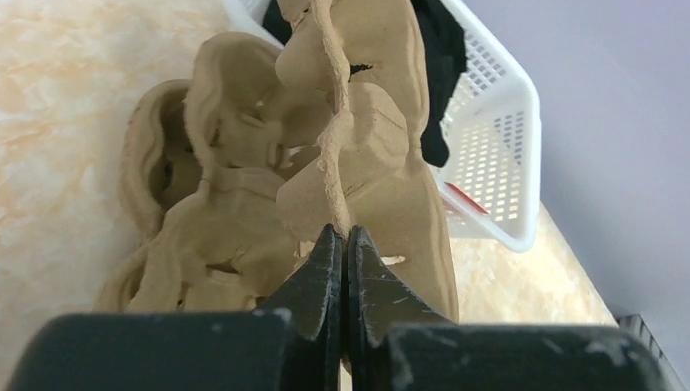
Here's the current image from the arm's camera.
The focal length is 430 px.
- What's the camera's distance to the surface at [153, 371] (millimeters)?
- 31 millimeters
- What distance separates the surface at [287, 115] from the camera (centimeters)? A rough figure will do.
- 27 centimeters
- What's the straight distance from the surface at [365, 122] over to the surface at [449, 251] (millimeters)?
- 80 millimeters
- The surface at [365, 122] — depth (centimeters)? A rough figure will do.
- 18 centimeters
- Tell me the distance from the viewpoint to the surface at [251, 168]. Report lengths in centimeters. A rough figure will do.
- 24 centimeters
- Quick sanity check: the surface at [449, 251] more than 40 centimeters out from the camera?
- Nope
